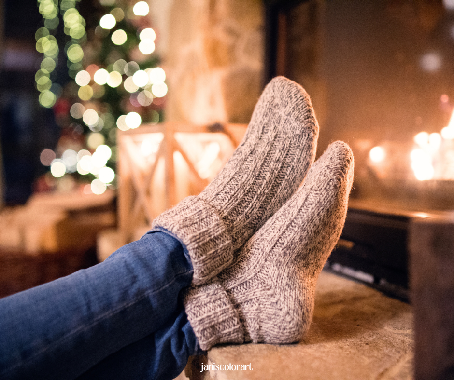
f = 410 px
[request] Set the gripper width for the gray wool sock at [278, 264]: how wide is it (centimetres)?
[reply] 10.3
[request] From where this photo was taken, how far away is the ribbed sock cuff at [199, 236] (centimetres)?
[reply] 49.7
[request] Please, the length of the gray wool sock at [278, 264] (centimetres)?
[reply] 30.8
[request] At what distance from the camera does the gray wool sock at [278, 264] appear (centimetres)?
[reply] 52.5
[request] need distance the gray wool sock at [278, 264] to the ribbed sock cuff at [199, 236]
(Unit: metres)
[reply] 0.110
